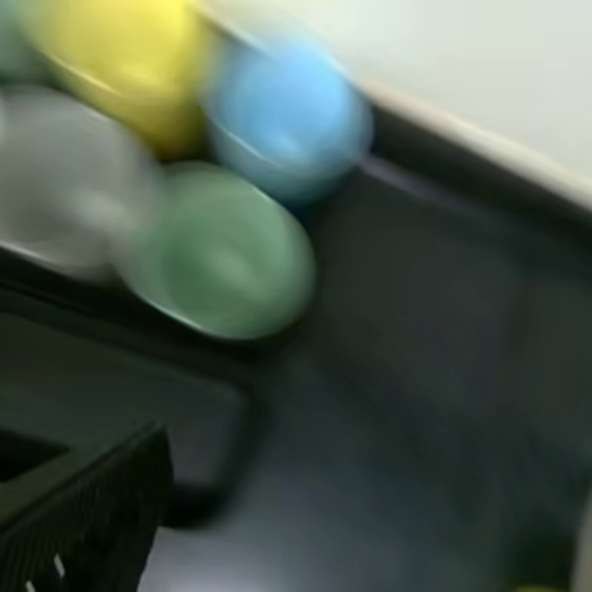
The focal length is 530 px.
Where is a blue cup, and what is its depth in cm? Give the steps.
Location: (286, 115)
Edge pixels: (213, 69), (357, 161)
Apparent size = √((357 − 213)² + (161 − 69)²) = 171 px
True size ≈ 8.9 cm
Distance from the camera = focal length × true size ÷ apparent size = 530 × 8.9 ÷ 171 = 27.6 cm
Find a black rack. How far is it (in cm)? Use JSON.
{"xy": [40, 387], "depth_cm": 29.0}
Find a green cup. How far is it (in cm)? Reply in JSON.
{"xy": [212, 247], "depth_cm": 25.9}
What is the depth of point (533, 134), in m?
0.338
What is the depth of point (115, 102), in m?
0.254
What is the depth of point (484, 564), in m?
0.372
